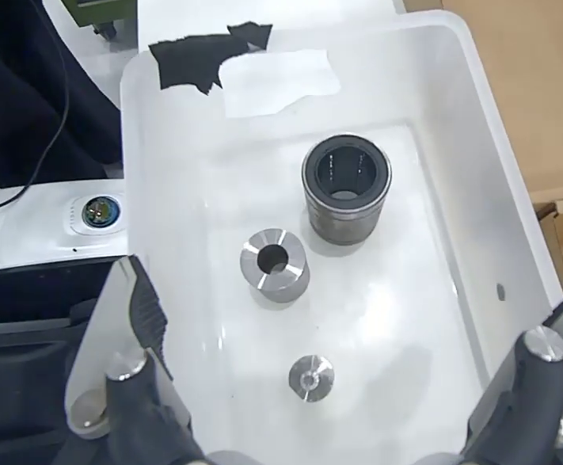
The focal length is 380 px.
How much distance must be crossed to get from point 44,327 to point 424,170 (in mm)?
680

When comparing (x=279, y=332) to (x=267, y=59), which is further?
(x=279, y=332)

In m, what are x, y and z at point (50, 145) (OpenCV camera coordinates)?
(-0.389, -0.146, 0.699)

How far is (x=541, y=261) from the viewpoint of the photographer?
0.515ft

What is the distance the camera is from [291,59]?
22.4 centimetres

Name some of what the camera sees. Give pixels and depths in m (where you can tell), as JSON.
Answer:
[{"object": "black sleeve", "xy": [347, 189]}, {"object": "small steel plug", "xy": [311, 376], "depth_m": 0.241}, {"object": "steel ring", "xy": [274, 262]}]

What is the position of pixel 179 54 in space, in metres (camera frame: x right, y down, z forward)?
(-0.057, -0.098, 0.219)

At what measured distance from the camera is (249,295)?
0.270 meters

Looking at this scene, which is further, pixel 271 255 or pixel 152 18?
pixel 152 18

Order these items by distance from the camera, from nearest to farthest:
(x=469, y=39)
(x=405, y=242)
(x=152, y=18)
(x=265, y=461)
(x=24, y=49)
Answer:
(x=469, y=39)
(x=265, y=461)
(x=405, y=242)
(x=152, y=18)
(x=24, y=49)

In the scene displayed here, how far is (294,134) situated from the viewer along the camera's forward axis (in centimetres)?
29.8

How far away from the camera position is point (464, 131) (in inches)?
8.24

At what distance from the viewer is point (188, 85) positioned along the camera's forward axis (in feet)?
0.779

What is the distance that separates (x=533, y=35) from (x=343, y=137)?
23.6 cm

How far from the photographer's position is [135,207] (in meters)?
0.196

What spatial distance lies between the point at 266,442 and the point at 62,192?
50.6 centimetres

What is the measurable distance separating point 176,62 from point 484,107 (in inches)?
6.74

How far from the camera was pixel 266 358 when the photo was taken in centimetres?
25.6
